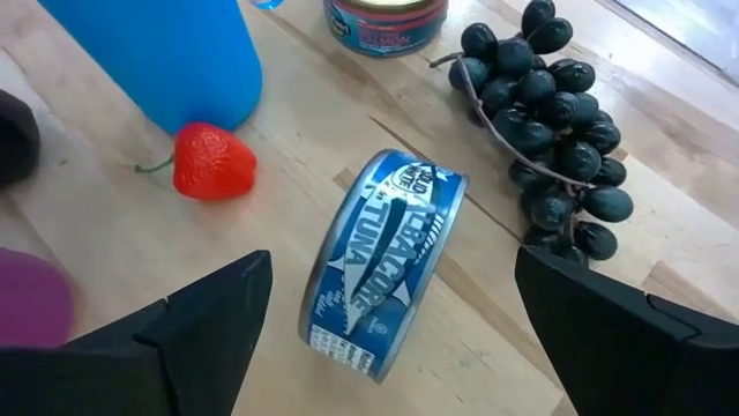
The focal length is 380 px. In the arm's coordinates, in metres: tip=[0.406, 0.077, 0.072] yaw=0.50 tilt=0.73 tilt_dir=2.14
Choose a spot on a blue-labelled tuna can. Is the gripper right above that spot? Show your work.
Blue-labelled tuna can: at (381, 277)
Where the gripper would land: (403, 269)
Gap right in the image ≈ -0.006 m
Gap up in the image ≈ -0.002 m
Image right, in the arm's axes = (cos(yaw), sin(yaw)) = (cos(0.50), sin(0.50)) = (0.878, 0.479)
Image up, in the arm's axes = (-sin(yaw), cos(yaw)) = (-0.479, 0.878)
Move = gap right × image right + gap up × image up = -0.006 × (0.878, 0.479) + (-0.002) × (-0.479, 0.878) = (-0.004, -0.005) m
Target = tip + move = (0.406, 0.077) + (-0.004, -0.005) = (0.402, 0.072) m
Distance to move = √((-0.004)² + (-0.005)²) = 0.006 m
Lined up (within 0.02 m)? 0.006 < 0.02, so yes
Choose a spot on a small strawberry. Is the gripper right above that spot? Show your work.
Small strawberry: at (214, 163)
Where the gripper would land: (403, 269)
Gap right in the image ≈ -0.088 m
Gap up in the image ≈ 0.062 m
Image right, in the arm's axes = (cos(yaw), sin(yaw)) = (cos(0.50), sin(0.50)) = (0.878, 0.479)
Image up, in the arm's axes = (-sin(yaw), cos(yaw)) = (-0.479, 0.878)
Move = gap right × image right + gap up × image up = -0.088 × (0.878, 0.479) + 0.062 × (-0.479, 0.878) = (-0.107, 0.012) m
Target = tip + move = (0.406, 0.077) + (-0.107, 0.012) = (0.299, 0.089) m
Distance to move = √((-0.107)² + 0.012²) = 0.108 m
Lined up (within 0.02 m)? 0.108 ≥ 0.02, so no
